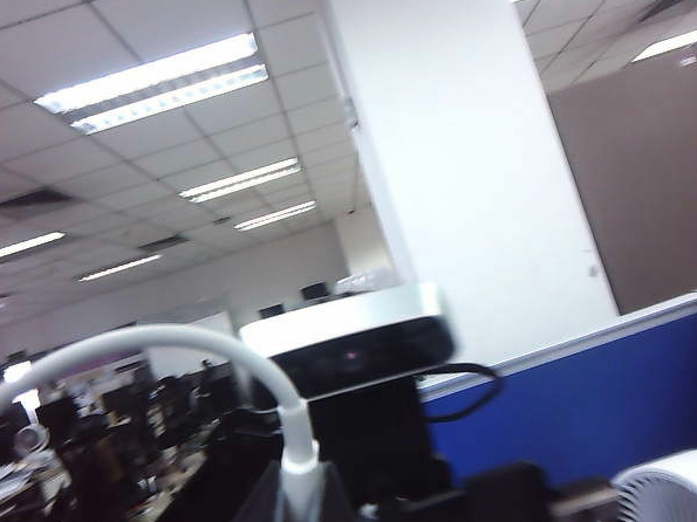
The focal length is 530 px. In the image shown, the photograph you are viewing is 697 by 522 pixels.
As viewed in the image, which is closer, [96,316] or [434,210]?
[434,210]

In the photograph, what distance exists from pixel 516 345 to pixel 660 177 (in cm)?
83.2

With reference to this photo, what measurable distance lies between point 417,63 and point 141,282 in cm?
532.1

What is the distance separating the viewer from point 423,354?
188mm

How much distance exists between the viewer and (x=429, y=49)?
2101 mm

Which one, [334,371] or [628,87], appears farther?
[628,87]

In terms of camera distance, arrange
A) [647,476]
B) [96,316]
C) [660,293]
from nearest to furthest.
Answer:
[647,476] < [660,293] < [96,316]

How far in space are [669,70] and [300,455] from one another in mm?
2394

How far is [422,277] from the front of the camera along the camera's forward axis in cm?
204.5

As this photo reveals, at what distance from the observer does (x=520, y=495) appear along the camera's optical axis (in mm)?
183

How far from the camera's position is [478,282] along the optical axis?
2.036 metres

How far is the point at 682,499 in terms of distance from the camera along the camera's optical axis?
54.3cm

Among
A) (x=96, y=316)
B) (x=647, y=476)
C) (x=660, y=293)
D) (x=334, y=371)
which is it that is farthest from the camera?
(x=96, y=316)

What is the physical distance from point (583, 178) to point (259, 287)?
471.0 centimetres

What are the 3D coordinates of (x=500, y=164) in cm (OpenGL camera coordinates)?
(59.2, 37.5, -207.2)

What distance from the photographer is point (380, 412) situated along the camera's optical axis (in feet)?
0.711

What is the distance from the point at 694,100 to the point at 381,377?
90.29 inches

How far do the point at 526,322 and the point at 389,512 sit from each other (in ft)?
6.342

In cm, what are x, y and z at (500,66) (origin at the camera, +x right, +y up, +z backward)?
(59.7, 76.4, -209.8)

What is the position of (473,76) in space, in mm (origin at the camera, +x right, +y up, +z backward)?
(491, 722, -2095)

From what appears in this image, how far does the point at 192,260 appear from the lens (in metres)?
6.492

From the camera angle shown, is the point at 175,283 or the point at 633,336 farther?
the point at 175,283

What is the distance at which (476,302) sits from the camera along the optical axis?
202.7cm
